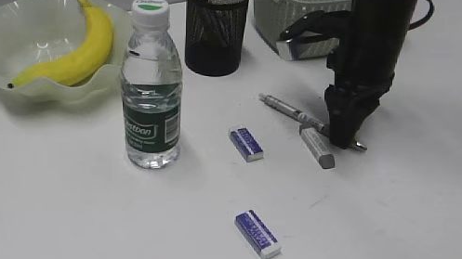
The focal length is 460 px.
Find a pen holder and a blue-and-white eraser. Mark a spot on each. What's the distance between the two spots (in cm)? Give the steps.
Pen holder: at (216, 19), depth ≈ 55.5 cm
Blue-and-white eraser: at (248, 223), depth ≈ 43.2 cm
Offset in the image plane ≈ 23.6 cm
Depth offset = 55.5 - 43.2 = 12.3 cm
Total distance = √(offset in the image plane² + depth offset²) = √(23.6² + 12.3²) = 26.6 cm
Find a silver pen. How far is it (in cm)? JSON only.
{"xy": [269, 100], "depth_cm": 57.5}
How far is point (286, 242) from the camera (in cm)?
43.3
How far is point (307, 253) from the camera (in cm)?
42.5
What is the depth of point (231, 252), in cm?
42.2
